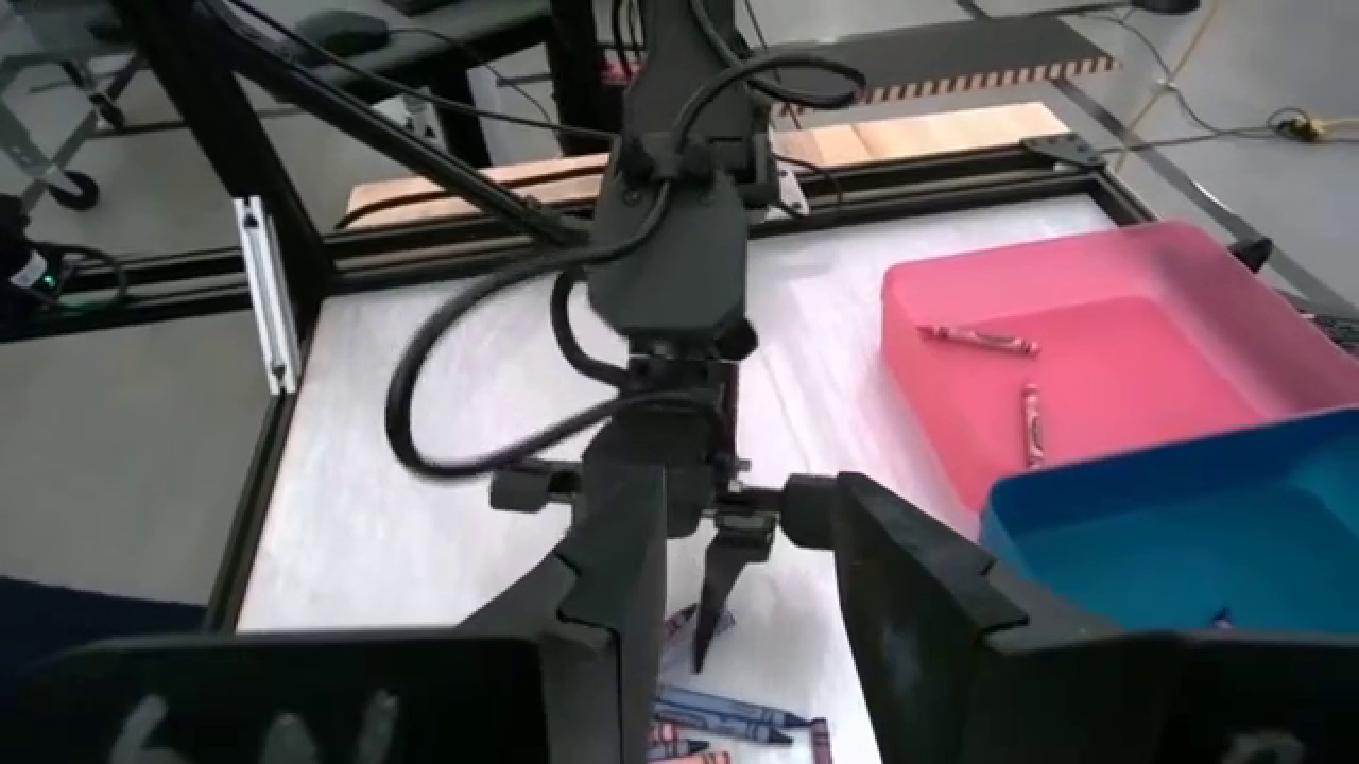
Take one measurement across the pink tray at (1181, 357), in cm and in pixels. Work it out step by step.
True size: about 26.5 cm
Opposite edges: (905, 397), (1272, 293)
Size in the image = sqrt((1272 - 905)^2 + (397 - 293)^2) = 381 px
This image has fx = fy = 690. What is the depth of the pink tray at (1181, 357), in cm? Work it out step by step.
Distance = focal length * true size / size in the image = 690 * 26.5 / 381 = 48.0 cm
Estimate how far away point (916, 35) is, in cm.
273.8
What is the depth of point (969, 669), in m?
0.06
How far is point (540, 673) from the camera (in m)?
0.04
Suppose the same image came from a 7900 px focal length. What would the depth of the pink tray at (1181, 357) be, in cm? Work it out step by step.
Distance = focal length * true size / size in the image = 7900 * 26.5 / 381 = 549.5 cm
